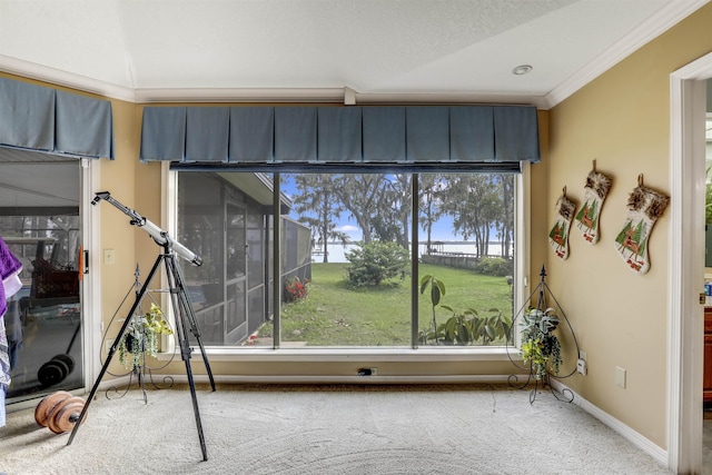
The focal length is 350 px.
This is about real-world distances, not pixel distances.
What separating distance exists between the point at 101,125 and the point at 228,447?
250 cm

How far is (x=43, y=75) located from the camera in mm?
2463

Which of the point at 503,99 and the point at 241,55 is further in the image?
the point at 503,99

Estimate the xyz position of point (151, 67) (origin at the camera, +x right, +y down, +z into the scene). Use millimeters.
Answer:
(-1452, -1211, 2477)

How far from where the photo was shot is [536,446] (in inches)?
81.7

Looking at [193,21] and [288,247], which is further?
[288,247]

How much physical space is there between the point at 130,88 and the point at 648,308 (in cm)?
393

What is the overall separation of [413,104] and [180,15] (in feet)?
5.72

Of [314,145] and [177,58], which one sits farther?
[314,145]

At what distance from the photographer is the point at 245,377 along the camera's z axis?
294 centimetres

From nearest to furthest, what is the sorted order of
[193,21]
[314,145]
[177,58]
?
[193,21], [177,58], [314,145]

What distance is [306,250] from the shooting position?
10.1 feet

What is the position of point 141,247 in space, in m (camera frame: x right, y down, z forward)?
(-1.80, 0.08, 2.92)

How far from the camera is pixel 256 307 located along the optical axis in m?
3.09

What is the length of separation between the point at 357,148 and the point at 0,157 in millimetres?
2521

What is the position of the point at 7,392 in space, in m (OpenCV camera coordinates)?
(-2.46, 1.09, 2.45)

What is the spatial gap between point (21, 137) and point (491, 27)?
10.1ft

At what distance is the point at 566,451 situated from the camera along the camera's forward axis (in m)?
2.04

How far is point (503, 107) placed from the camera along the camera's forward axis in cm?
285

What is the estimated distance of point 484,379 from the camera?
295 centimetres

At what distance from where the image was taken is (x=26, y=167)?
2521mm

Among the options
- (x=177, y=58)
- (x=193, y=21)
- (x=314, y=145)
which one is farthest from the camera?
(x=314, y=145)

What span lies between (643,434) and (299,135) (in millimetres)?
3031
